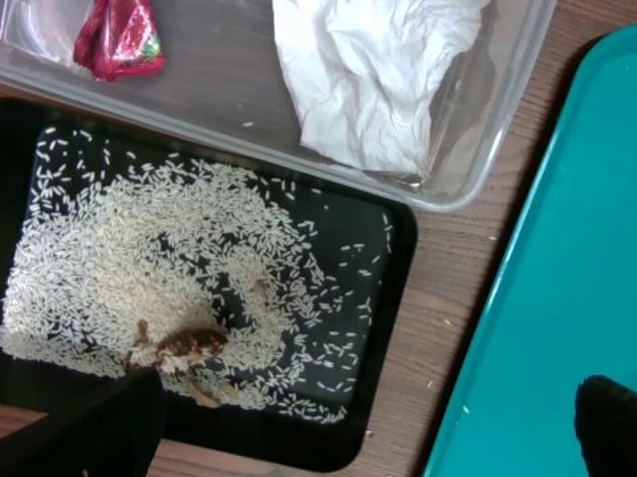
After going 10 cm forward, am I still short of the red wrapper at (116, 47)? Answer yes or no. Yes
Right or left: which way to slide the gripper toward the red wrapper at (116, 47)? Looks like left.
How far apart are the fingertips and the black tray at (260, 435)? It measures 25.9 cm.
